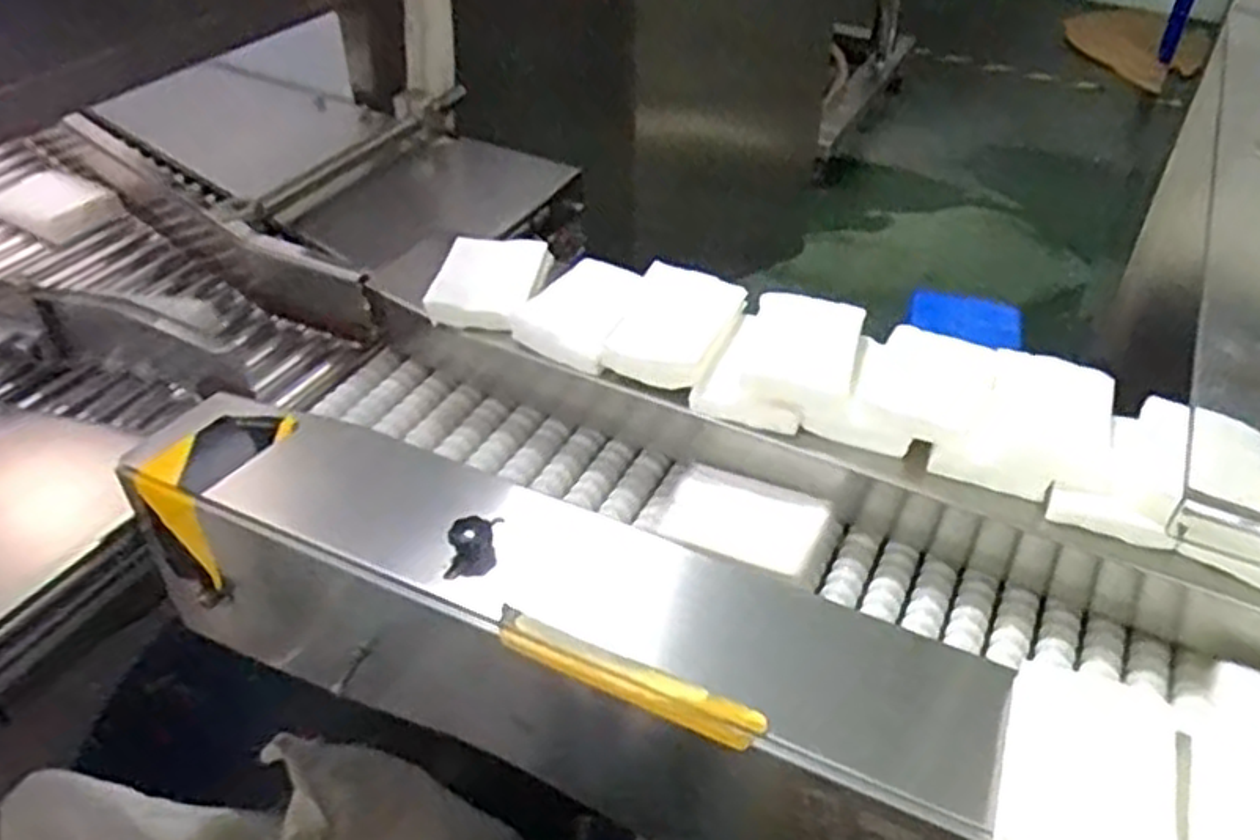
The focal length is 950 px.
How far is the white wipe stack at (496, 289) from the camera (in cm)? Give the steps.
Endpoints: (430, 284), (543, 284)
Actual span ≈ 8.5 cm
Span in the image = 543 − 430 = 113 px
Distance = focal length × actual span ÷ span in the image = 950 × 8.5 ÷ 113 = 71.5 cm
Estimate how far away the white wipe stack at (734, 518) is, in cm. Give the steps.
Endpoints: (670, 495), (832, 549)
Actual span ≈ 11.3 cm
Span in the image = √((832 − 670)² + (549 − 495)²) = 171 px
Distance = focal length × actual span ÷ span in the image = 950 × 11.3 ÷ 171 = 62.8 cm
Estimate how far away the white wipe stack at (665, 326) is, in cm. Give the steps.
Endpoints: (706, 274), (642, 384)
Actual span ≈ 9.0 cm
Span in the image = √((706 − 642)² + (384 − 274)²) = 127 px
Distance = focal length × actual span ÷ span in the image = 950 × 9.0 ÷ 127 = 67.3 cm
